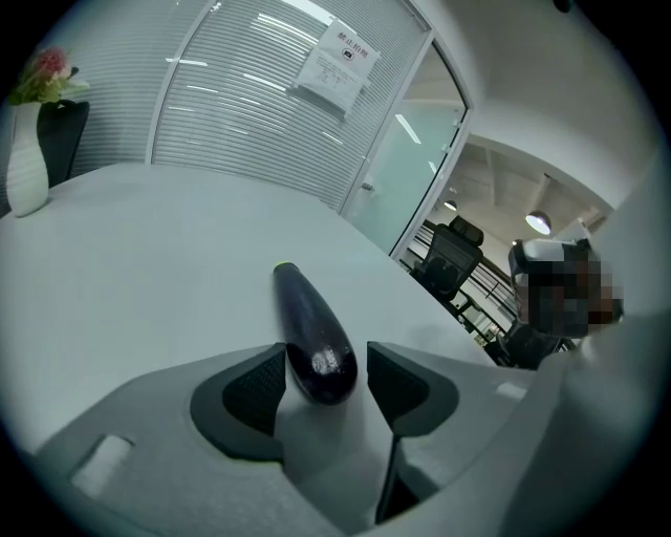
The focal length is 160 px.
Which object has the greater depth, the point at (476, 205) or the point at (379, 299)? The point at (476, 205).
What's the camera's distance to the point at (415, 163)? 1.53 meters.
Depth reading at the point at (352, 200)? 1.06 meters.
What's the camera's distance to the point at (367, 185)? 2.09 meters.
